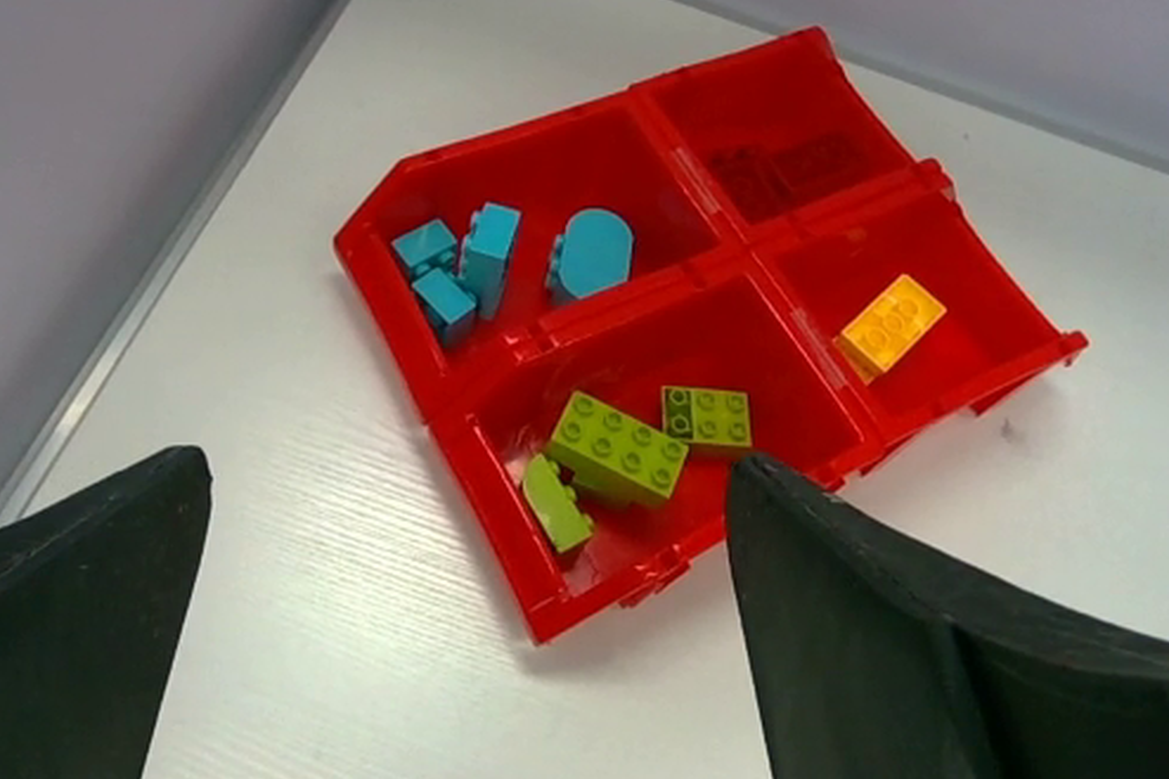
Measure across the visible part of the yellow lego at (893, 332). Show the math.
Actual span ≈ 3.3 cm
Endpoints: (867, 306), (910, 350)
Span in the image = √((910 − 867)² + (350 − 306)²) = 62 px
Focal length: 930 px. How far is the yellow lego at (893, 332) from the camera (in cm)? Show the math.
Depth = focal length × actual span ÷ span in the image = 930 × 3.3 ÷ 62 = 49.5 cm
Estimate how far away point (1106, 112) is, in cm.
65.8
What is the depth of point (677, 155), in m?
0.492
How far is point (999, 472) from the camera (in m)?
0.515
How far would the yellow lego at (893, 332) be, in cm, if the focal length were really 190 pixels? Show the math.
Depth = focal length × actual span ÷ span in the image = 190 × 3.3 ÷ 62 = 10.1 cm
